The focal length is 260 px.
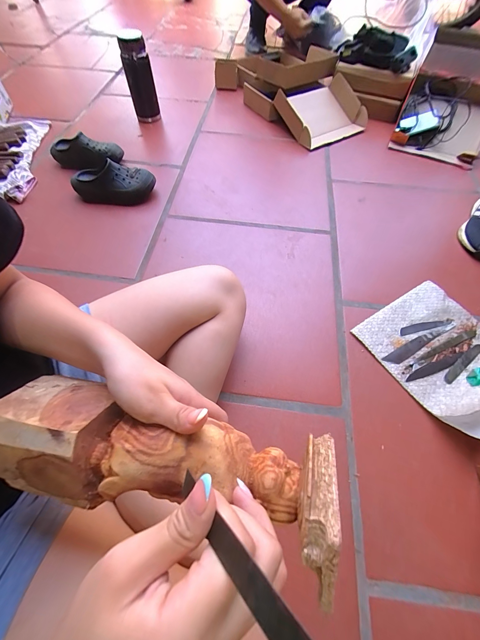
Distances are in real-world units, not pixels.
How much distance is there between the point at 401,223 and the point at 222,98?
3.444 feet

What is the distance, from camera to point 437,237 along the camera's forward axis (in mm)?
800

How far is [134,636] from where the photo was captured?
0.108 m

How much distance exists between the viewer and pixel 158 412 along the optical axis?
0.203 metres

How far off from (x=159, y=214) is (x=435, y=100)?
1312 mm

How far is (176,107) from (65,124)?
468 mm

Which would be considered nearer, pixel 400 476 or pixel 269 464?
pixel 269 464

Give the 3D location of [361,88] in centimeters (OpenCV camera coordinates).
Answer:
(58.0, -110.6, 123.7)

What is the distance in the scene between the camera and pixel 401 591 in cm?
39.3

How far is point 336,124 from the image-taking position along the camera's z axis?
3.834 feet

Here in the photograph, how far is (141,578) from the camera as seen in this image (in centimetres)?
12.3

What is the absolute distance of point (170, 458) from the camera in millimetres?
190

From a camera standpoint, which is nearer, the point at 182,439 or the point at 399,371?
the point at 182,439

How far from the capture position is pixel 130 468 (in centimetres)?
19.5

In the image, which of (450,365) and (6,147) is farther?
(6,147)

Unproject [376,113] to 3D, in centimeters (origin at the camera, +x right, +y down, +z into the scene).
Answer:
(63.3, -95.9, 120.3)

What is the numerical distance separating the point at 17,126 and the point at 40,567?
57.81 inches

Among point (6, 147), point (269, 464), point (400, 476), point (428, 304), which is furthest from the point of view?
point (6, 147)

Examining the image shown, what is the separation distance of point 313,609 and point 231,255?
0.700 m

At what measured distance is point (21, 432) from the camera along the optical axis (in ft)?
0.693

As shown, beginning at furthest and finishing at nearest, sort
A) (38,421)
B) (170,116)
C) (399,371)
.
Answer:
(170,116) → (399,371) → (38,421)

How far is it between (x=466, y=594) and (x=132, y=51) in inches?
61.96

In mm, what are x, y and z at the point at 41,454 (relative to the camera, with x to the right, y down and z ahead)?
(-155, 106, 204)
